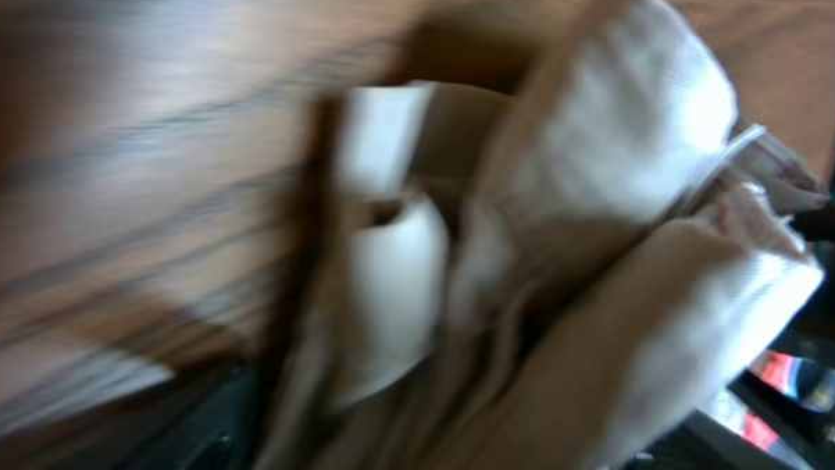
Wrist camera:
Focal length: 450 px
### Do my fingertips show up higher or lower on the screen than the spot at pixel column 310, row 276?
The fingertips are lower in the camera image.

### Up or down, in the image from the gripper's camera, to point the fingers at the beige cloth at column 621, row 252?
Up, in its own frame.

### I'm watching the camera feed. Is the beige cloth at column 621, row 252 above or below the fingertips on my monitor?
The beige cloth at column 621, row 252 appears above the fingertips in the camera image.

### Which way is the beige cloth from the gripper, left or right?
Right, no doubt.

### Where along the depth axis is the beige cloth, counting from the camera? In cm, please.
I'd estimate 9.0cm.

